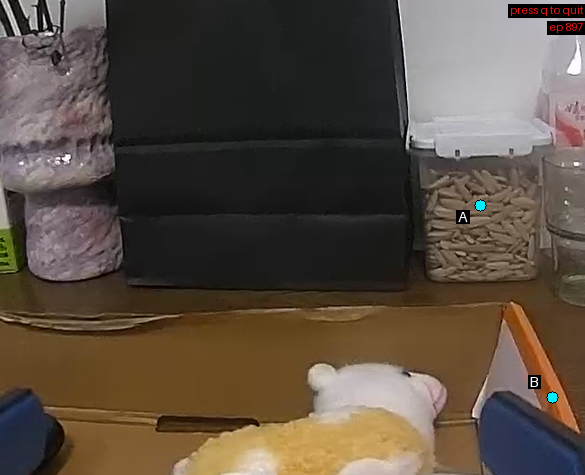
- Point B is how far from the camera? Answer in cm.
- 23.5 cm
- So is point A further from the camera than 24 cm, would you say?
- Yep
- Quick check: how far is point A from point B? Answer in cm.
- 31.0 cm
